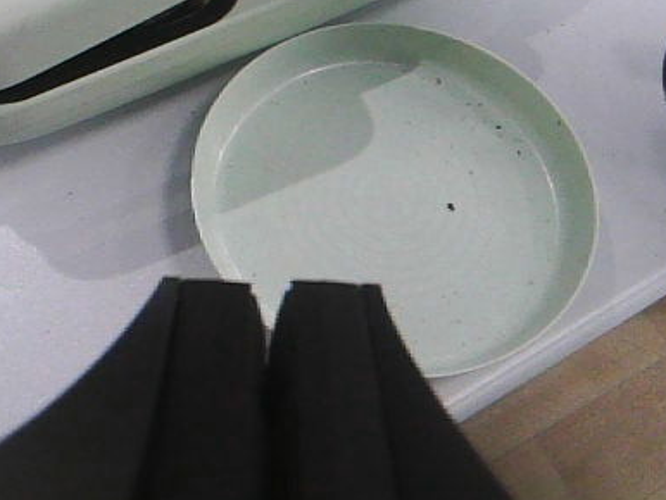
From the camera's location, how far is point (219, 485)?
0.08 m

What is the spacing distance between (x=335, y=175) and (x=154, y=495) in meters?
0.33

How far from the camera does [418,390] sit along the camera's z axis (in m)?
0.09

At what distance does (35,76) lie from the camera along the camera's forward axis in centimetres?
34.3

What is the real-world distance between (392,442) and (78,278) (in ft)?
1.02

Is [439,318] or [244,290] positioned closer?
[244,290]

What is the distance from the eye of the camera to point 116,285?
373 mm

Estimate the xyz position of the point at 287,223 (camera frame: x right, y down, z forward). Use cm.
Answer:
(-2.1, -1.2, 39.0)

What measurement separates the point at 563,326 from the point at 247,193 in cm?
15.2

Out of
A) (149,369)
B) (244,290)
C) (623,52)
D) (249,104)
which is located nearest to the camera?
(149,369)

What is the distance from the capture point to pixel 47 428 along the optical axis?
80mm

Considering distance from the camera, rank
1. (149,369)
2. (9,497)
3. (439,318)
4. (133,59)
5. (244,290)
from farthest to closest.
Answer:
(439,318) → (133,59) → (244,290) → (149,369) → (9,497)

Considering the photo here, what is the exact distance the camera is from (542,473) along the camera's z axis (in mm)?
1149

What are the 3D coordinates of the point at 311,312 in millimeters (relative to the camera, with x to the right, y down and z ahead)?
(-3, 8, 106)

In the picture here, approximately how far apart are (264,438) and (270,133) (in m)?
0.33

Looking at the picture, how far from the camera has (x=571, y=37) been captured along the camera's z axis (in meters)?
0.46

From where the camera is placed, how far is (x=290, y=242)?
38.6cm

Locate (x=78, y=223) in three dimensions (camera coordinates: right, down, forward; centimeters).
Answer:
(-11.7, -1.2, 38.3)

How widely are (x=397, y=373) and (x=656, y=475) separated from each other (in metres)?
1.18

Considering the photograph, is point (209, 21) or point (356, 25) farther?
point (356, 25)

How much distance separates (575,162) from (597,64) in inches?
3.19

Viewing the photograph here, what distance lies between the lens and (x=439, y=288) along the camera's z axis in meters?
0.38

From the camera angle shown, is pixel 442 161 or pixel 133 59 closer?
pixel 133 59
